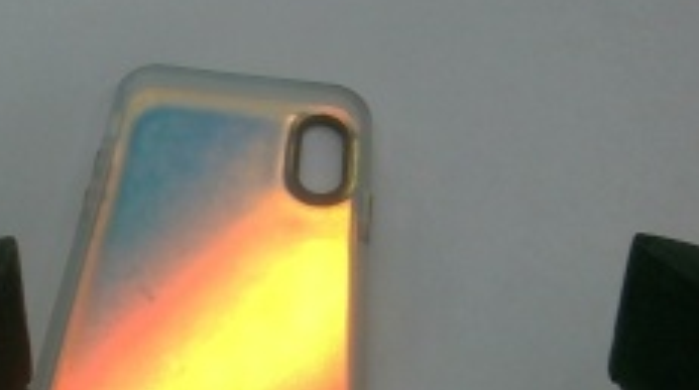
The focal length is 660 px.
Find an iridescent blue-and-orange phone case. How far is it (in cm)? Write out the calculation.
Pixel: (210, 361)
Endpoints: (53, 325), (358, 333)
Span in pixels = sqrt((358 - 53)^2 + (333 - 325)^2) = 305 px
Real span ≈ 7.6 cm
Depth = focal length * real span / span in pixels = 660 * 7.6 / 305 = 16.4 cm
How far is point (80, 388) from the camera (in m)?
0.155
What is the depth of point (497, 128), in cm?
20.5
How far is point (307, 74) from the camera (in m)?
0.212
